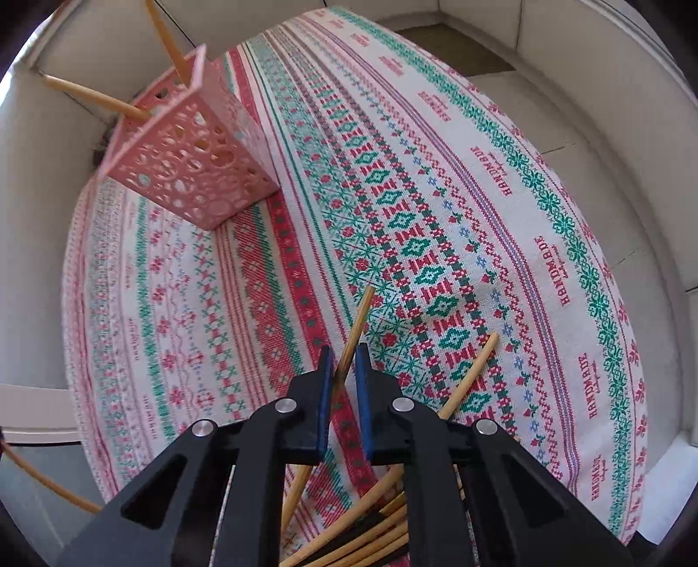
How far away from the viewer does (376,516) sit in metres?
0.107

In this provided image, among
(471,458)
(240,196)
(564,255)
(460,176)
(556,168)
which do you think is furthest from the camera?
(556,168)

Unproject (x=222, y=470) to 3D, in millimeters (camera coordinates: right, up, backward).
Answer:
(-37, -55, -62)

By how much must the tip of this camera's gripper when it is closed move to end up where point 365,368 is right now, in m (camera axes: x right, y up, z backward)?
(0.007, 0.005, 0.028)

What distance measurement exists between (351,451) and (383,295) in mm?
85

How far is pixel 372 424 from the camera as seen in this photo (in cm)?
7.5

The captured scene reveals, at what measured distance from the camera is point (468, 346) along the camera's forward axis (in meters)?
0.120

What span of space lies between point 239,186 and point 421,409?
0.521 ft

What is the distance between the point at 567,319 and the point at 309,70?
292mm

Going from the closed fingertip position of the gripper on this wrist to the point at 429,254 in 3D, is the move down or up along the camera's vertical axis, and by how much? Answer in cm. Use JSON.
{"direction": "up", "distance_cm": 5.4}

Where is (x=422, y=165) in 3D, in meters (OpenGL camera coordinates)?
(0.048, 0.076, -0.148)

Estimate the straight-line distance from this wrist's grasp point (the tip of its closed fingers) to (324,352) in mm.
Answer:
20

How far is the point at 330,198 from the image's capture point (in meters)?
0.160

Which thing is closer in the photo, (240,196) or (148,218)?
(240,196)

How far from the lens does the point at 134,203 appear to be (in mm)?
223

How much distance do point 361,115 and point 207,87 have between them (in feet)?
0.384

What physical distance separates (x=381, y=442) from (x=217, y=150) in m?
0.153

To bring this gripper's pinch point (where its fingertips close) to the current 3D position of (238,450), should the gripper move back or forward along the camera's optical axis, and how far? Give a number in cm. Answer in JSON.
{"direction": "back", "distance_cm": 6.4}

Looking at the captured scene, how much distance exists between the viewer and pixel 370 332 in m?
0.134

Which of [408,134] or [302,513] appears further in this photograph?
[408,134]

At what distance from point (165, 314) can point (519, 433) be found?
249 mm

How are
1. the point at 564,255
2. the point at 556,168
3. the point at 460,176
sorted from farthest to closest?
1. the point at 556,168
2. the point at 460,176
3. the point at 564,255

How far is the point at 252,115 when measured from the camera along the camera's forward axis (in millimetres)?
200

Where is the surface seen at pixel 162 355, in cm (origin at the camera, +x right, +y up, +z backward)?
(-14.2, -5.2, -17.0)

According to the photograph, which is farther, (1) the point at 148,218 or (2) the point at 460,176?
(1) the point at 148,218

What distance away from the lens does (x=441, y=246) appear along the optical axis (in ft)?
0.440

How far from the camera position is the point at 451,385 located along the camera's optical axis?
11.8 centimetres
